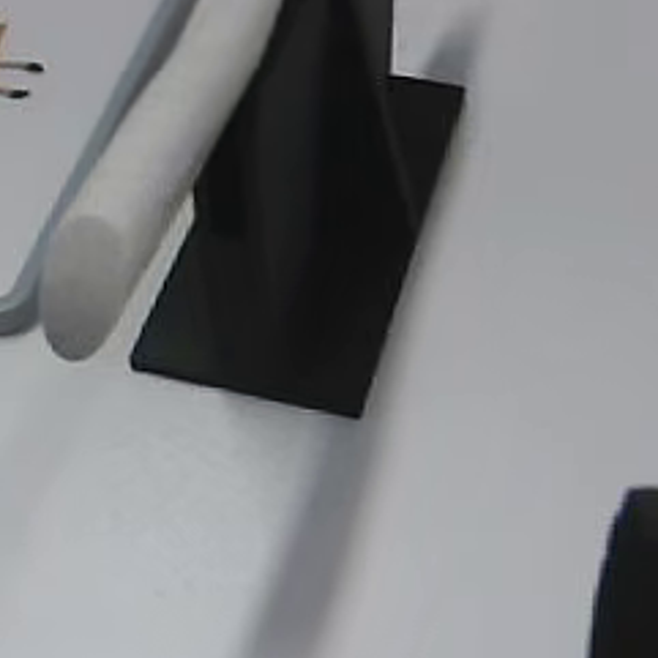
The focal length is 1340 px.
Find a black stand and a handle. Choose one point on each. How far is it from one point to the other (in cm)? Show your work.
Black stand: pixel (279, 296), depth ≈ 40.6 cm
Handle: pixel (105, 241), depth ≈ 26.9 cm
Difference in the image plane ≈ 3.4 cm
Depth difference = 40.6 - 26.9 = 13.7 cm
Total distance = sqrt(difference in the image plane^2 + depth difference^2) = sqrt(3.4^2 + 13.7^2) = 14.1 cm
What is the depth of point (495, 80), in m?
0.511
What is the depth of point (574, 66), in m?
0.514
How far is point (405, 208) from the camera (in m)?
0.448
